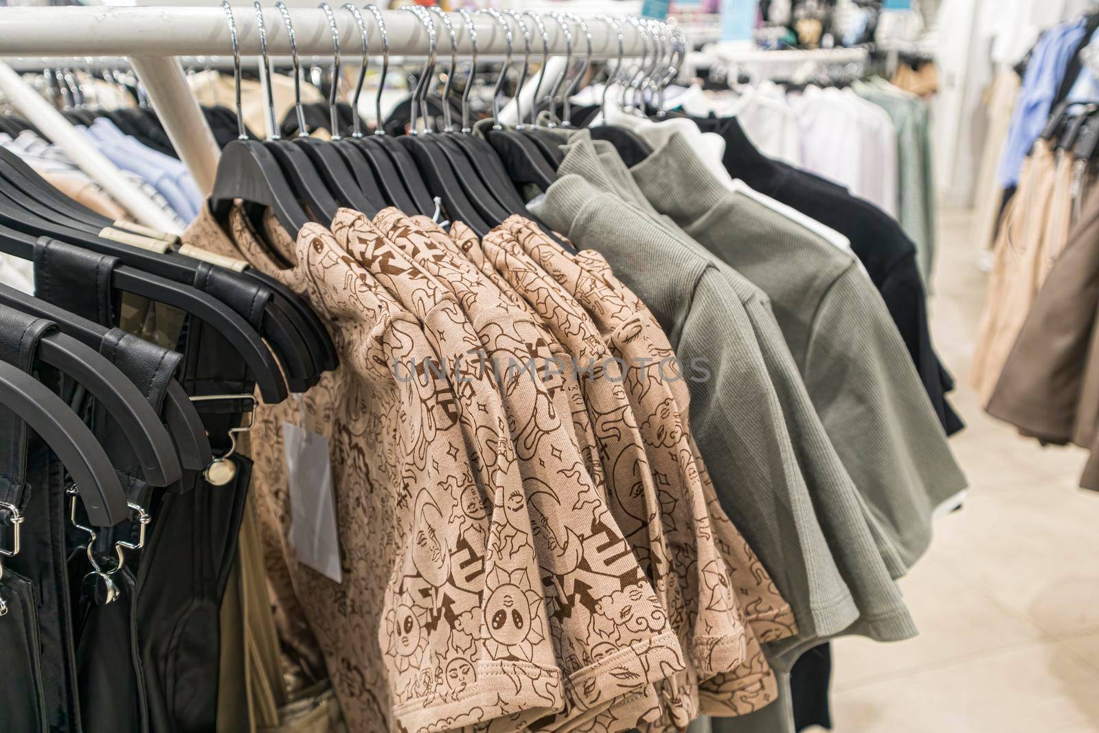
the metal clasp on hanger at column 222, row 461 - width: 36 mm
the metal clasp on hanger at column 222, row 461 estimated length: 55 mm
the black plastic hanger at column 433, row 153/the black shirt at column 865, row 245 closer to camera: The black plastic hanger
